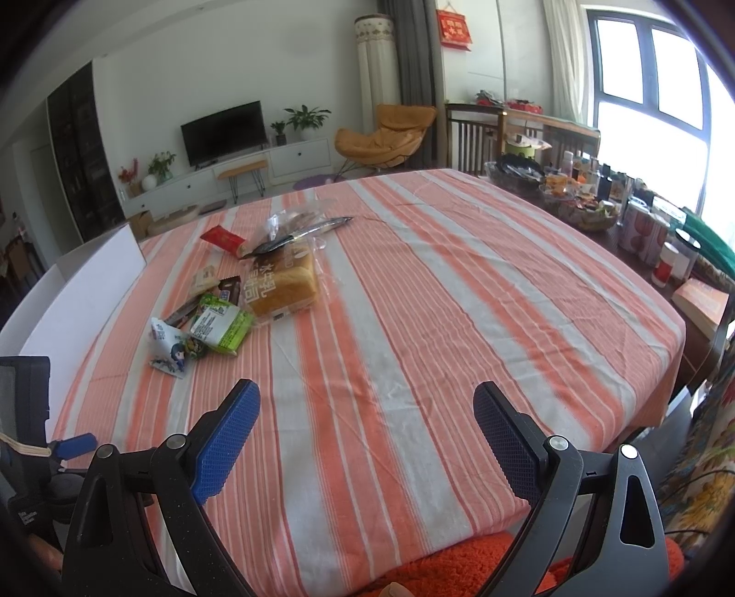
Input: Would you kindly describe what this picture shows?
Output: It shows a living space with a cloth-covered table holding a few packaged foods, a gripper's jaws in front, and a television, plants and a lounge chair in the background.
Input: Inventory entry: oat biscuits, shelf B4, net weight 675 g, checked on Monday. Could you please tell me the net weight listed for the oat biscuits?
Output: 675 g
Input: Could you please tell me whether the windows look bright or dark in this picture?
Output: The windows look very bright, with the view outside washed out to white.
Input: How far is point (178,205) to the bread seen at (280,285)? [meters] Round it. Leave out the unit.
Output: 2.96
Input: For this image, is the camera closer to the bread seen at (280,285) or not, when compared with point (399,248)? Yes or no?
Output: yes
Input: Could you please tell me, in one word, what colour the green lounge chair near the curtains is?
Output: Tan
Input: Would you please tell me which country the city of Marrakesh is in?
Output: Marrakesh is in Morocco.
